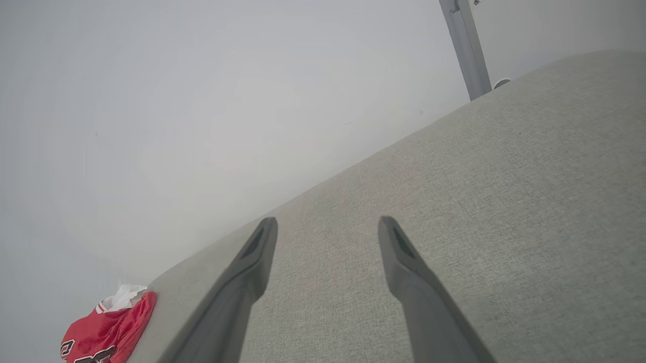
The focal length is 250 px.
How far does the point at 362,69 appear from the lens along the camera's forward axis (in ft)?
1.677

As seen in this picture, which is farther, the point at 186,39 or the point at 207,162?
the point at 207,162

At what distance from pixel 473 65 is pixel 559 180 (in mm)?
428

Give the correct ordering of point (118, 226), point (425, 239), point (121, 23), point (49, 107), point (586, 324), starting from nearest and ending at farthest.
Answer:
1. point (586, 324)
2. point (425, 239)
3. point (121, 23)
4. point (49, 107)
5. point (118, 226)

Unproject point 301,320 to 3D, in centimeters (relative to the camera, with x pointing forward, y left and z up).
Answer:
(25.6, 2.2, -14.6)

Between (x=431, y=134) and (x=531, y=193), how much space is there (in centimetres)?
17.6

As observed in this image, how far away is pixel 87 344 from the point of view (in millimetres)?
406

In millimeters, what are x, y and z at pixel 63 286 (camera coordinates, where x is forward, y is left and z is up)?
(888, 977, -406)

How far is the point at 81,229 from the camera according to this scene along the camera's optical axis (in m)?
0.754

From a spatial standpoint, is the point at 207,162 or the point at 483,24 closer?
the point at 483,24

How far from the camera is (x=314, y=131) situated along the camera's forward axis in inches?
22.89

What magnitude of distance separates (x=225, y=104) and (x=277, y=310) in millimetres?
447

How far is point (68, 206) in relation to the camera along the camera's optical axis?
703 mm

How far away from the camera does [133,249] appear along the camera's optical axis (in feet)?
2.628

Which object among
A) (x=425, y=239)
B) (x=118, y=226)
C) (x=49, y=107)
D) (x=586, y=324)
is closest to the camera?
(x=586, y=324)

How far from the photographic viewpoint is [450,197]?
0.257 m

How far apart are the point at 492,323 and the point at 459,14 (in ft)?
1.847

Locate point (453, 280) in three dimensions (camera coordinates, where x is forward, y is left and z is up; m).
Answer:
(0.196, -0.104, -0.081)

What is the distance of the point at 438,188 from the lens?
275 mm

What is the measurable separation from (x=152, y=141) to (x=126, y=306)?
36.7 cm

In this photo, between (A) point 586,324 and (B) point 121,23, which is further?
(B) point 121,23

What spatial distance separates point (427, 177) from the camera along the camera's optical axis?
298mm

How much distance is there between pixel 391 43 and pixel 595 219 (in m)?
0.436
